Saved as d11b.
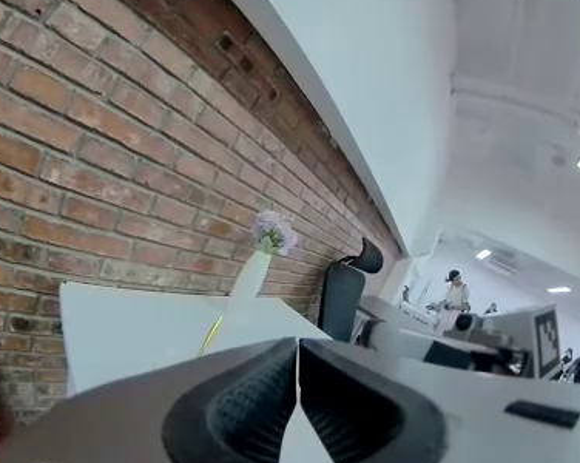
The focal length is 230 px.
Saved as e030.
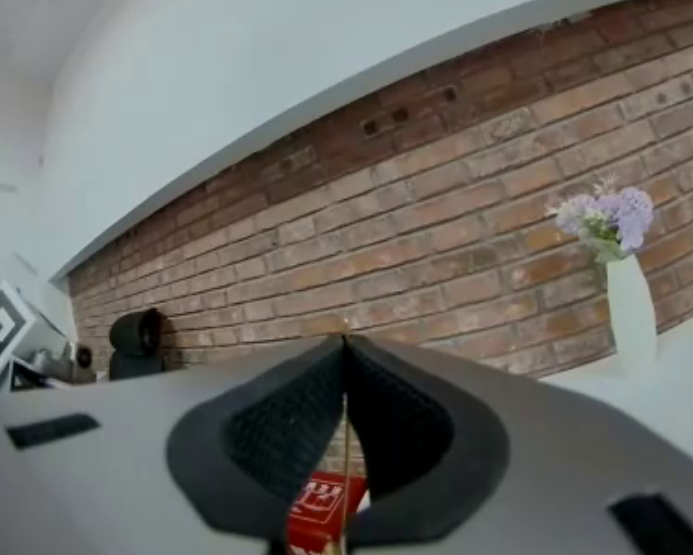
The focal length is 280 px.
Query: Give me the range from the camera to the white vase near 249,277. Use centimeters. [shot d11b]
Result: 68.7
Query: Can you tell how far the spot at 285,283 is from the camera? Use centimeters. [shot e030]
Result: 75.3
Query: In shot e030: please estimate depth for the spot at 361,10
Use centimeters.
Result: 40.4
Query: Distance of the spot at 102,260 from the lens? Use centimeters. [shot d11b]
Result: 44.8
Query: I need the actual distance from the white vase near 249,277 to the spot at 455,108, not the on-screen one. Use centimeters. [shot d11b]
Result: 307.1
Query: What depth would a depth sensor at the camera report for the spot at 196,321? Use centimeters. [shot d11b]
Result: 56.5
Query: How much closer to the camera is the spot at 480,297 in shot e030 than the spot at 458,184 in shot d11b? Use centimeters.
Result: 237.4
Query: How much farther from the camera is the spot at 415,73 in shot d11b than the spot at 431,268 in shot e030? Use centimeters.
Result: 37.4
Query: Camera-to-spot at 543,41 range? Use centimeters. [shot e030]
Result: 39.4
